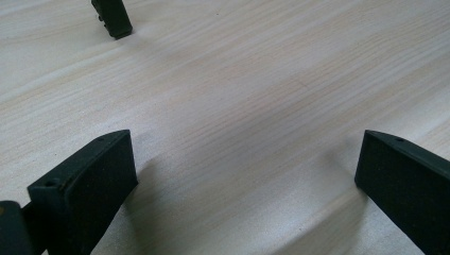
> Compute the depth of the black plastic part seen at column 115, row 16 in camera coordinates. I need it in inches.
Its depth is about 4.8 inches.
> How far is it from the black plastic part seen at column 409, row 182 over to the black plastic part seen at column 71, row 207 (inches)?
That's roughly 3.8 inches.
